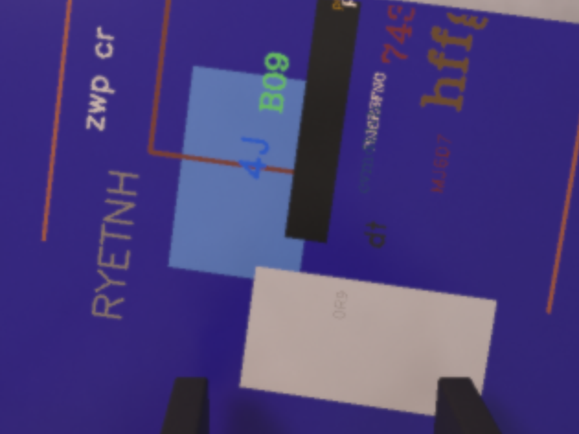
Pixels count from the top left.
What's the z-distance of the book from the camera? Give it in mm. Number only. 110
Looking at the wrist camera feed, what's the up/down separation between the book and the gripper's pointing line? Give it in mm. Number only. Positive means up. 27
Compute the up-down displacement of point (81, 52) from the gripper's pointing axis in the gripper's frame. Give it in mm. Number only. Use signs: + is up. 63
What is the distance that the fingertips are from point (537, 59)? Give it in mm. Number only. 77
Sideways, where's the book compared to the fingertips? Give it in mm. Number only. Use signs: + is right. -12
Are my fingertips within 40 mm of point (249, 74)? Reply YES or NO. NO
How far is point (81, 52) in front of your fingers, counting only the gripper's forward direction? Give it in mm. Number only. 23
